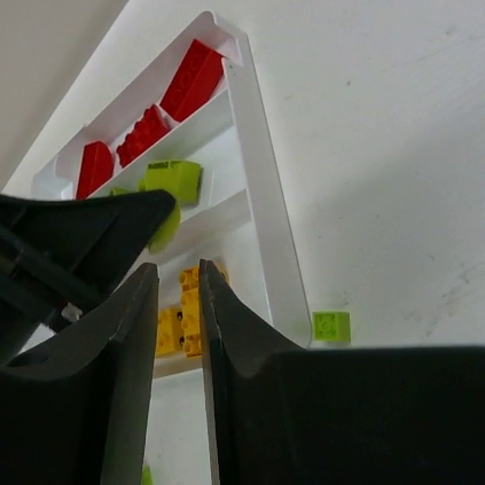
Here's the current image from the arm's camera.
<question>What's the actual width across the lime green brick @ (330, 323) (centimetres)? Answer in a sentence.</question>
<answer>Width-wise, the lime green brick @ (330, 323) comes in at 1.8 centimetres.</answer>
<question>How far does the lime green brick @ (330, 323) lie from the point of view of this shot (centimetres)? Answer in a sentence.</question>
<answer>Looking through the camera, the lime green brick @ (330, 323) is about 24.6 centimetres away.</answer>
